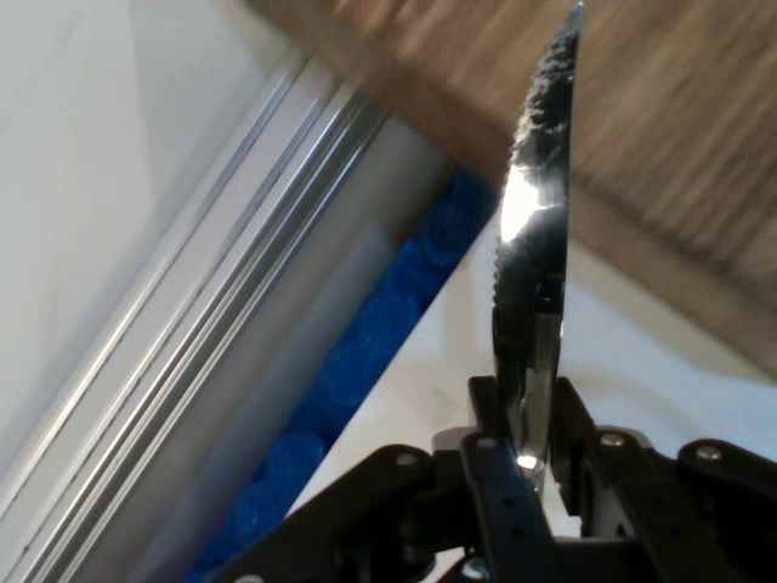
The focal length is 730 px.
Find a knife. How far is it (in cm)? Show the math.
Pixel: (536, 197)
Edge pixels: (499, 241), (566, 245)
Apparent span = √((566 - 499)² + (245 - 241)²) = 67 px
True span ≈ 1.3 cm
Depth = focal length × true span / apparent span = 730 × 1.3 / 67 = 14.2 cm
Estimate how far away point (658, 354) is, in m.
0.370
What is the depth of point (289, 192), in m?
0.472
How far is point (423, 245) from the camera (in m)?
0.650
